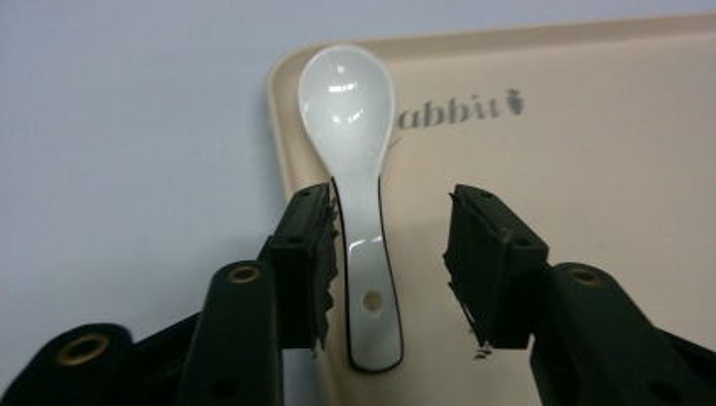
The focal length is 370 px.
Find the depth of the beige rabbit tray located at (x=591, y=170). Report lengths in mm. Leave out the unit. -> 170
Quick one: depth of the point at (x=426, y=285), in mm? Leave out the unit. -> 133
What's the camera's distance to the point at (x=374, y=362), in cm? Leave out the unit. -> 11.6
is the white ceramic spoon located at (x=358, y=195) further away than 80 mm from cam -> yes
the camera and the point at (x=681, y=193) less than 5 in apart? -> no
